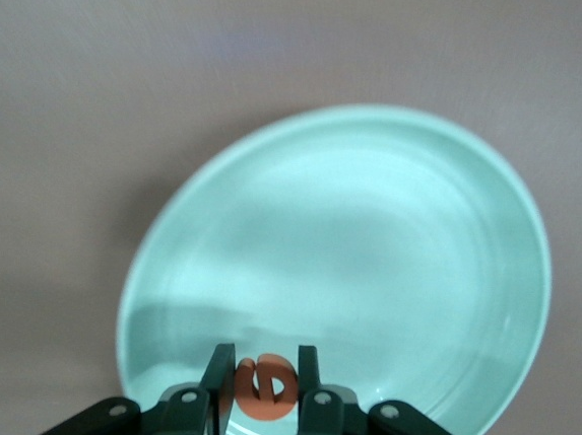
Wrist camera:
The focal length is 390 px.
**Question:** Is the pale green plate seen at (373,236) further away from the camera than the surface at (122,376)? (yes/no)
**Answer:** Yes.

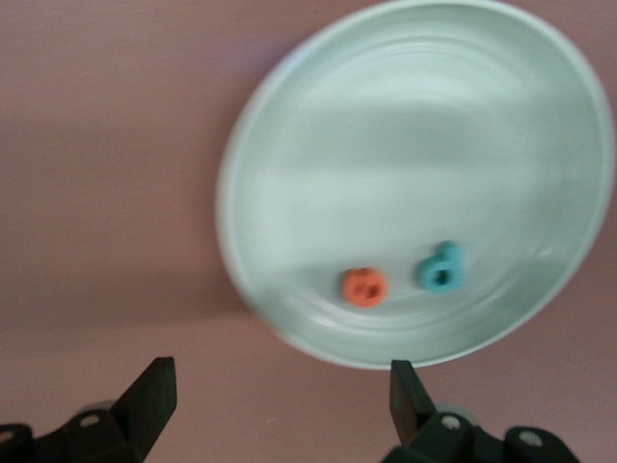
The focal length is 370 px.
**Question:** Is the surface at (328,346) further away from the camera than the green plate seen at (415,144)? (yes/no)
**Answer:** Yes.

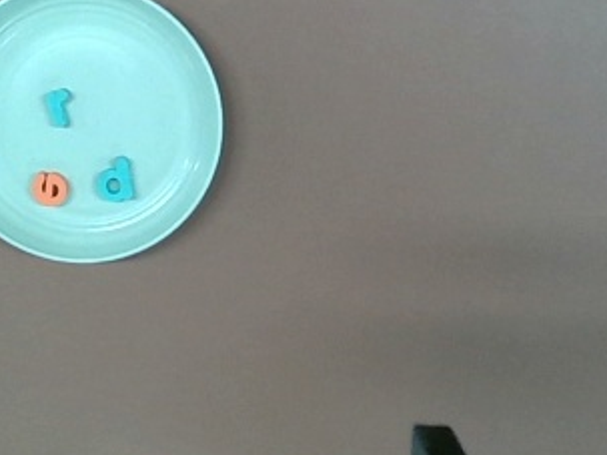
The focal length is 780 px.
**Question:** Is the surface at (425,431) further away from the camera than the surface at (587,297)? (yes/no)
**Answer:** No.

